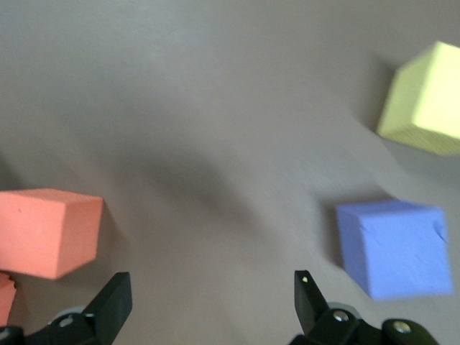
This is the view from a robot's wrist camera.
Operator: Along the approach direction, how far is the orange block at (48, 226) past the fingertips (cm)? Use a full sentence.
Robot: To be level with the orange block at (48, 226), the gripper must still advance 5.5cm.
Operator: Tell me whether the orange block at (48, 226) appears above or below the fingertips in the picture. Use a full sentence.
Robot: The orange block at (48, 226) appears above the fingertips in the picture.
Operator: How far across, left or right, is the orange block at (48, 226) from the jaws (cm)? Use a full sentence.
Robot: The left/right displacement of the orange block at (48, 226) relative to the tool tip is 13.2cm to the left.
